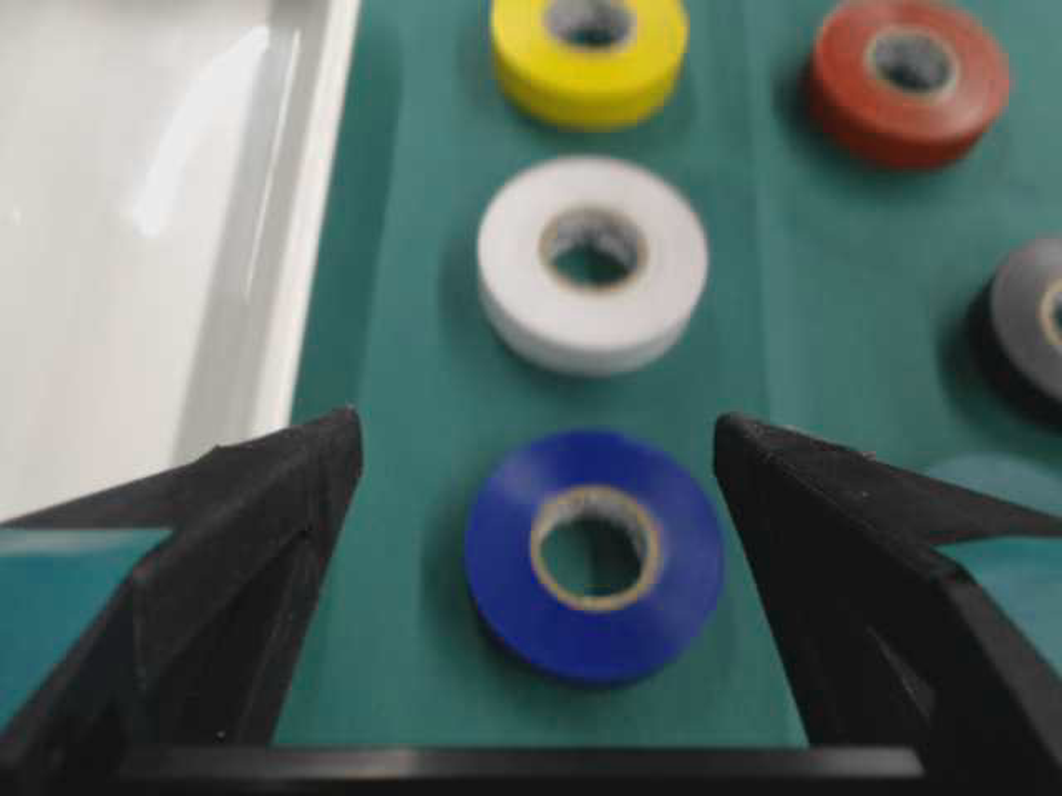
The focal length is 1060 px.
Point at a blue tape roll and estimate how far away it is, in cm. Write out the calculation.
Pixel: (618, 637)
Edges: (473, 509), (715, 606)
Size in the image = sqrt((715 - 473)^2 + (606 - 509)^2) = 261 px
True size: about 7.3 cm
Depth = focal length * true size / size in the image = 1060 * 7.3 / 261 = 29.6 cm
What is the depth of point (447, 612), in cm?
30.8
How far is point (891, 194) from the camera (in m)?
0.393
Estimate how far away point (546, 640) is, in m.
0.288
